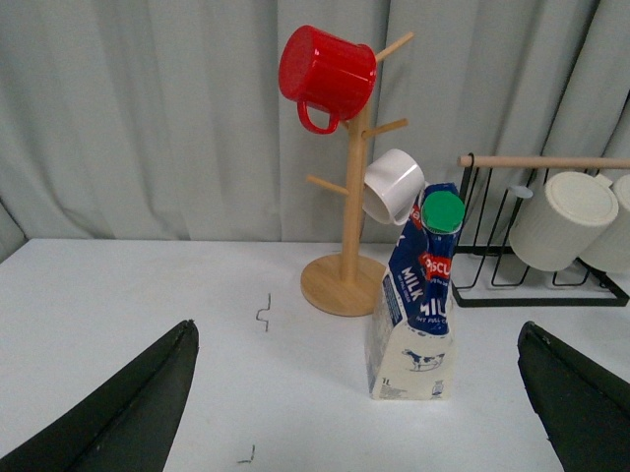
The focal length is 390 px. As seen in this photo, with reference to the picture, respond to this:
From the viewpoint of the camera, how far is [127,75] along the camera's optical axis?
18.42 inches

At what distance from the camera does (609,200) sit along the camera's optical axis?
413 millimetres

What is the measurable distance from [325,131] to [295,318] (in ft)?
0.743

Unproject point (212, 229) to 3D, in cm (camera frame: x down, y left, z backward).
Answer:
(-1.9, 15.9, -60.8)

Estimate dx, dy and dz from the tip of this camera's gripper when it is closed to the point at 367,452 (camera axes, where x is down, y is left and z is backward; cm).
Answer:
(16.1, -3.6, -23.5)

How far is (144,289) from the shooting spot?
0.519 m

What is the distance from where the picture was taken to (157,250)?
60.0cm

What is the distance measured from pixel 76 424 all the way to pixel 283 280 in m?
0.479

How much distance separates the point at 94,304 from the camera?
1.617ft

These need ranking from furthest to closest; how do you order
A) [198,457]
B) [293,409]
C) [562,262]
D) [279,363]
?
[562,262] > [279,363] > [293,409] > [198,457]

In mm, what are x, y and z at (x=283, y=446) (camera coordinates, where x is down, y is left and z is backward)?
(178, 28, -340)

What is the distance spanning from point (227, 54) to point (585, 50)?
41.8 cm

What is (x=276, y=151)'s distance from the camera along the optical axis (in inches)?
20.76

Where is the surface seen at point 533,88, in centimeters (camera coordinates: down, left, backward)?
(-18.8, -26.5, -47.4)

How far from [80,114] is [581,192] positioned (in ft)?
1.931

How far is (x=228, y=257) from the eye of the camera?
1.927 feet

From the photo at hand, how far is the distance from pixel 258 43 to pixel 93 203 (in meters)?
0.336

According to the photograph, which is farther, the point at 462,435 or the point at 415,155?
the point at 415,155

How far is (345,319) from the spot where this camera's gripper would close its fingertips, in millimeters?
385

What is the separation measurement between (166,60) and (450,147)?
36.7 centimetres

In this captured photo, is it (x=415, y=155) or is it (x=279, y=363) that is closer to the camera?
(x=279, y=363)

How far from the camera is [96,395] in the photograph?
0.071 meters

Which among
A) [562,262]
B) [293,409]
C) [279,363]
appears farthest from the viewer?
[562,262]

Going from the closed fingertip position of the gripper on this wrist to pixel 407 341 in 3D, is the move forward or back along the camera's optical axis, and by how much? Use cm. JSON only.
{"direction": "forward", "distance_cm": 22.3}

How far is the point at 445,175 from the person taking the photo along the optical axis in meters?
0.546

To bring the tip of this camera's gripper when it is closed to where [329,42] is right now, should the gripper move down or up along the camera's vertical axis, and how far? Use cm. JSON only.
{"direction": "up", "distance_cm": 19.6}

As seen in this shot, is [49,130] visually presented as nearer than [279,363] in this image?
No
